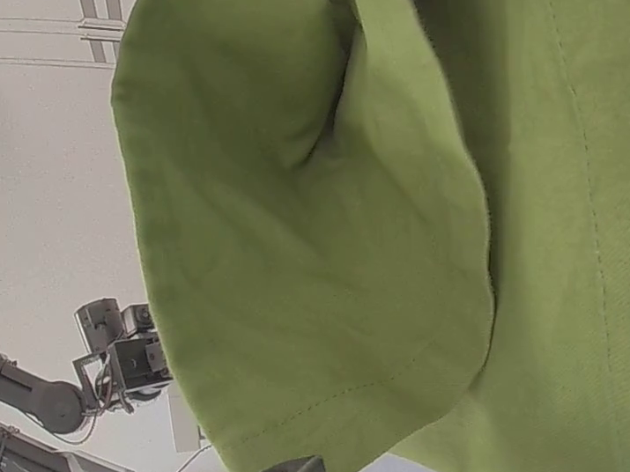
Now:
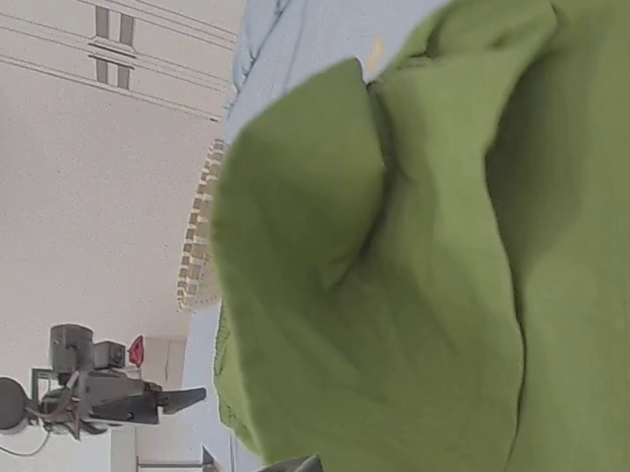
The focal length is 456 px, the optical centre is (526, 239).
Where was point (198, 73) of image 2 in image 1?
hidden
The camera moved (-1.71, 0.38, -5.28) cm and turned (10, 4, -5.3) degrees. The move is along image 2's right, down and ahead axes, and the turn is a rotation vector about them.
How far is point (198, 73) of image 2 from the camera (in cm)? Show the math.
Same point in image 1: hidden, so can't triangulate
Depth ≈ 184.7 cm
